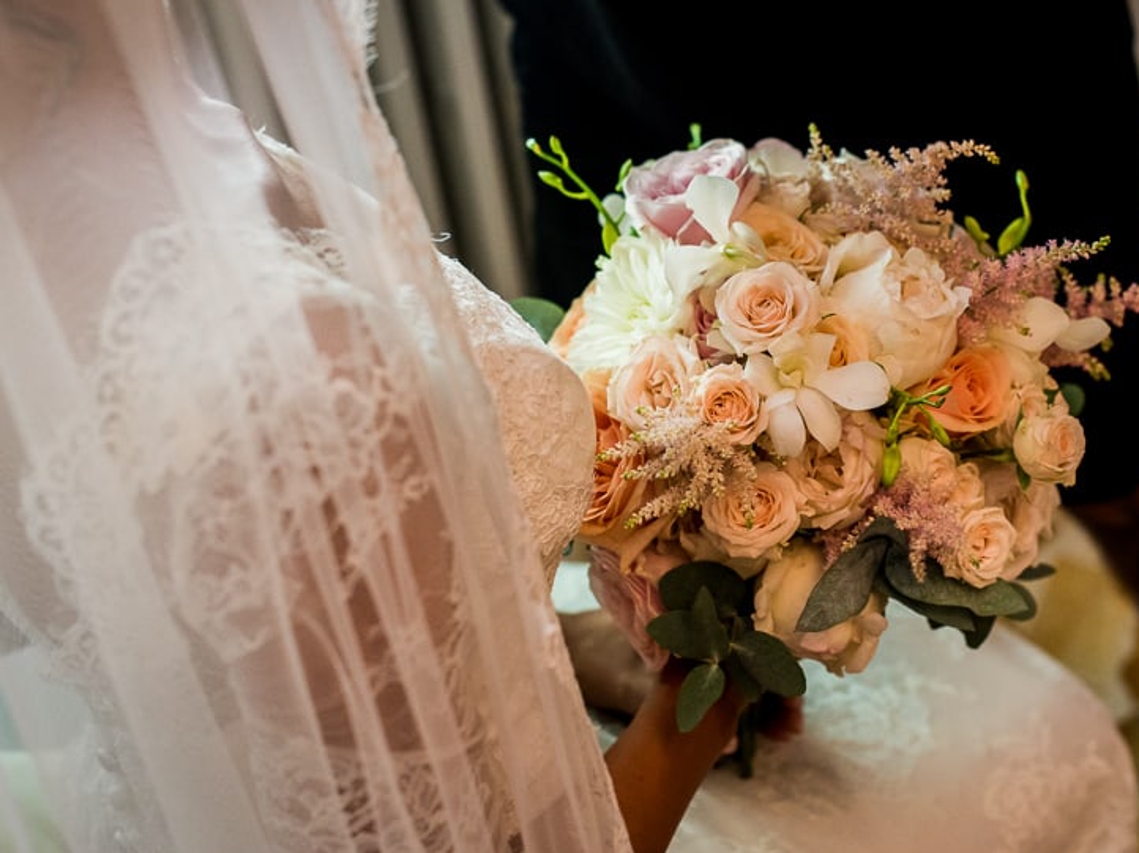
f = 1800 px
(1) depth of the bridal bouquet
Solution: About 855 mm.
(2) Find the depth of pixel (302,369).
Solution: About 719 mm.
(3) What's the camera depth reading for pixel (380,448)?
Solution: About 734 mm.
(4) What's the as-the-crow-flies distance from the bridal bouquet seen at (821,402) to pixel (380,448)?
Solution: About 228 mm.
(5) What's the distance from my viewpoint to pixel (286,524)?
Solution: About 728 mm.
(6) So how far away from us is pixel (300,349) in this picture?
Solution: About 719 mm.
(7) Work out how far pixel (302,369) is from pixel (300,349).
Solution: About 8 mm.
